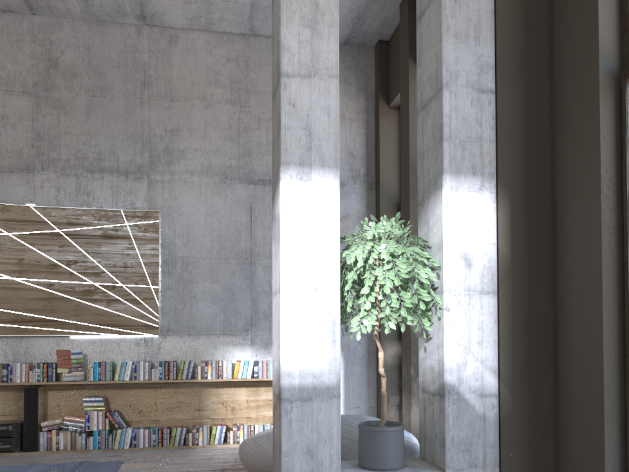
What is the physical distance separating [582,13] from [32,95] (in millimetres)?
5926

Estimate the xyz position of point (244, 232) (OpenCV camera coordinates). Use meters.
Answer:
(-0.87, -0.04, 7.19)

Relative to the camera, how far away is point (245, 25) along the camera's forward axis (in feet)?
24.3

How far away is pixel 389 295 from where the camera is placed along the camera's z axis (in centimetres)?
374

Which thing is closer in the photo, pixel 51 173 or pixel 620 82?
pixel 620 82

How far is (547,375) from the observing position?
3.95 m

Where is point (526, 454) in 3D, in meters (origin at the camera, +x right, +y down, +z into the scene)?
(1.51, 1.54, 3.82)

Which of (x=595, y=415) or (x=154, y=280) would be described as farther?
(x=154, y=280)

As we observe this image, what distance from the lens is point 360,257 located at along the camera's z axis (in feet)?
12.4

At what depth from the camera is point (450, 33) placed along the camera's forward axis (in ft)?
14.0

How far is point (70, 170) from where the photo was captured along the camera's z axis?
6937 mm

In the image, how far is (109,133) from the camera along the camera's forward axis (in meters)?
7.10

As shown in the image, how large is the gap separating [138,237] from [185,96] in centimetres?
186

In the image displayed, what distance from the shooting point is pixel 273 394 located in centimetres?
398

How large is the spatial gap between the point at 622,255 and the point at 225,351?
15.3 feet

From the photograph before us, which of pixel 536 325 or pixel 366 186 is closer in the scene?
pixel 536 325

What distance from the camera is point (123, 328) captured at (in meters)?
6.67

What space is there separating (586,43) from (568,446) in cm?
272

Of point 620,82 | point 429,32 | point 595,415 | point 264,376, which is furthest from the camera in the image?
point 264,376

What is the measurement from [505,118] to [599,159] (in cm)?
75

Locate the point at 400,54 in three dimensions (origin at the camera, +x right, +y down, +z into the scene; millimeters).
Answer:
(990, -2052, 6870)

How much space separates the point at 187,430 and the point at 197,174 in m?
3.16

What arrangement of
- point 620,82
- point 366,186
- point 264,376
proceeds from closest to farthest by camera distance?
point 620,82, point 264,376, point 366,186
